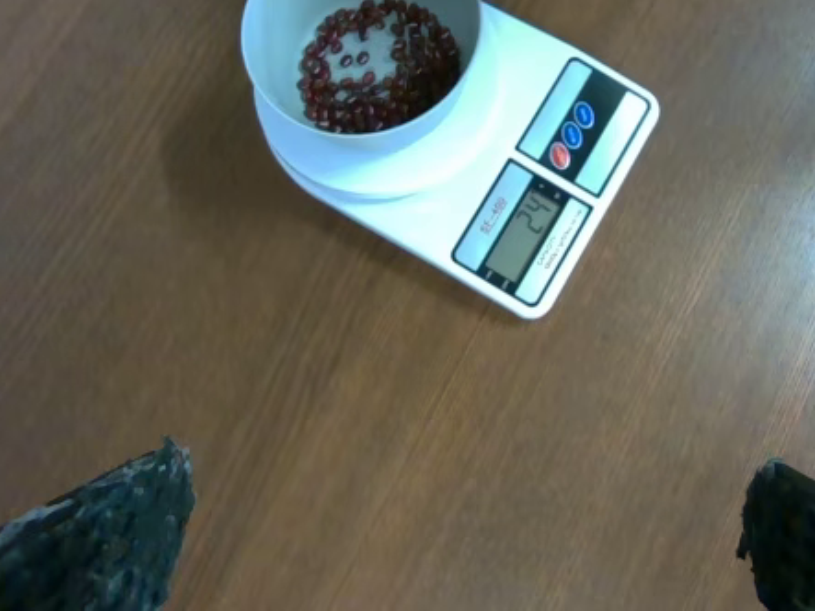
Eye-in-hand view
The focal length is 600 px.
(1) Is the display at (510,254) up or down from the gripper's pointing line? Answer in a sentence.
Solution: It's down.
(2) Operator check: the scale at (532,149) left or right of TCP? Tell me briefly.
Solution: Should be right.
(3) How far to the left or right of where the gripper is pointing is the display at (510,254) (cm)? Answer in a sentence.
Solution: It's 1.9 centimetres right.
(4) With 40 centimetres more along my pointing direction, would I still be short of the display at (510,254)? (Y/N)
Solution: N
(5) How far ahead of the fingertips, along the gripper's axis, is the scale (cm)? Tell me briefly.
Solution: 27.1 centimetres more.
